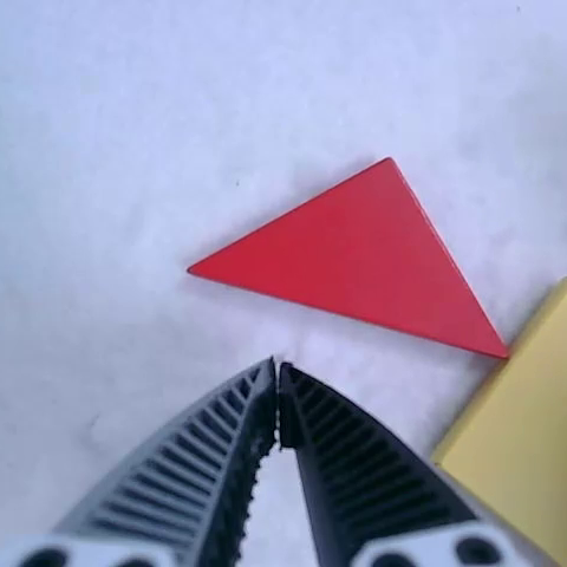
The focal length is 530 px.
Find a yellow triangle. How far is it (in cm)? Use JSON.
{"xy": [532, 438], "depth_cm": 14.8}
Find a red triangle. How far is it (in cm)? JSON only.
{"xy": [360, 261], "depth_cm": 15.3}
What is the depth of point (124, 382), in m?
0.156
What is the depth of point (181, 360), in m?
0.157
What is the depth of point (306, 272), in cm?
15.3
